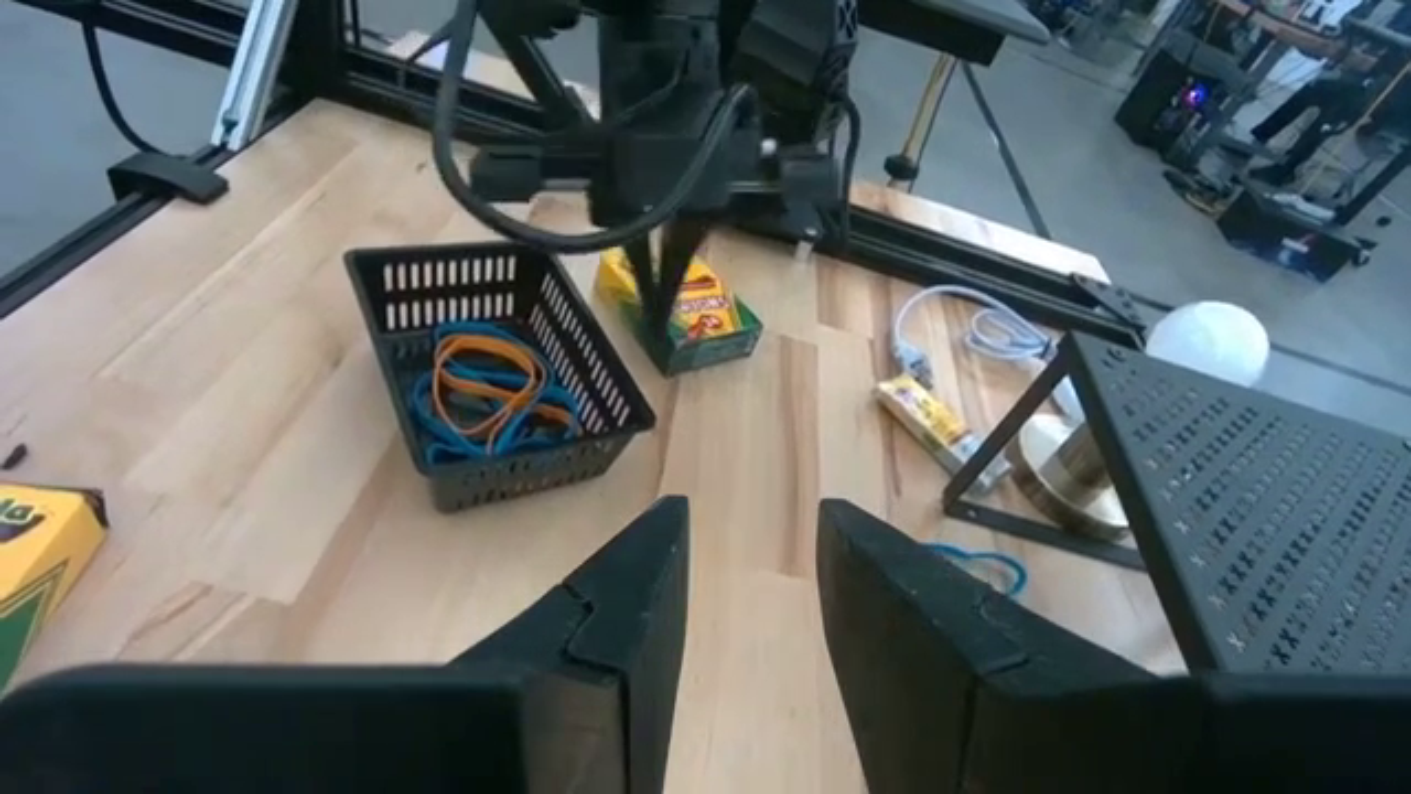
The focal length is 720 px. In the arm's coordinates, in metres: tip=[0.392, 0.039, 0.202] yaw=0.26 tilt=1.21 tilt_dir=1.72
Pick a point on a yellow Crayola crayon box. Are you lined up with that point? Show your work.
Yellow Crayola crayon box: pixel (713, 329)
Spot straight below the gripper: below the picture
Gap right in the picture ≈ 0.047 m
Gap up in the picture ≈ 0.300 m
Picture right, in the arm's axes = (cos(yaw), sin(yaw)) = (cos(0.26), sin(0.26)) = (0.966, 0.257)
Picture up, in the arm's axes = (-sin(yaw), cos(yaw)) = (-0.257, 0.966)
Move = gap right × picture right + gap up × picture up = 0.047 × (0.966, 0.257) + 0.300 × (-0.257, 0.966) = (-0.032, 0.302) m
Target = tip + move = (0.392, 0.039) + (-0.032, 0.302) = (0.360, 0.341) m
Distance to move = √((-0.032)² + 0.302²) = 0.304 m
Lined up (within 0.02 m)? 0.304 ≥ 0.02, so no
